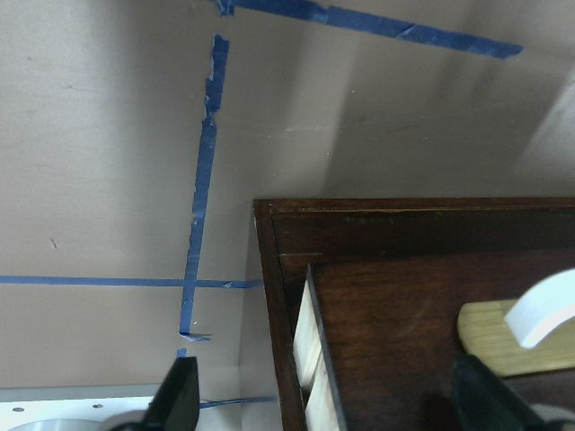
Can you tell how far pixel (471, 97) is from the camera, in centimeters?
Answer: 27.9 cm from the camera.
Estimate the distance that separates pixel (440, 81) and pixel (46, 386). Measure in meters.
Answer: About 0.486 m apart.
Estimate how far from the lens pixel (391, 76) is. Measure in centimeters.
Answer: The camera is 26.0 cm from pixel (391, 76).
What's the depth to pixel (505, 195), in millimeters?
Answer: Depth: 349 mm.
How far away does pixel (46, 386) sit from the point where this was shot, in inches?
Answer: Roughly 17.7 in.
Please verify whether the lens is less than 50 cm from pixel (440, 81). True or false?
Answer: true
